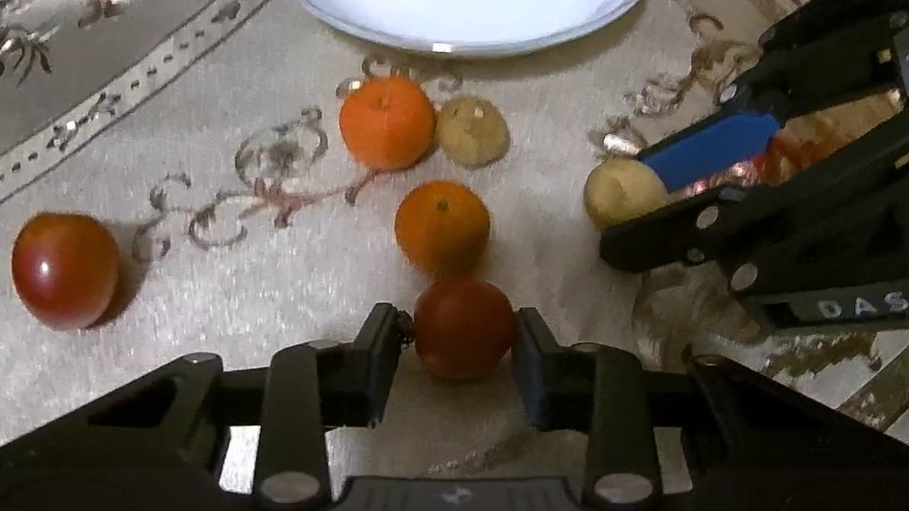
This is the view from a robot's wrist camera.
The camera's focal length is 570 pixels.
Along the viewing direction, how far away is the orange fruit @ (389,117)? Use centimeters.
~19.4cm
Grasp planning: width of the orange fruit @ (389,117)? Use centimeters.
~3.4cm
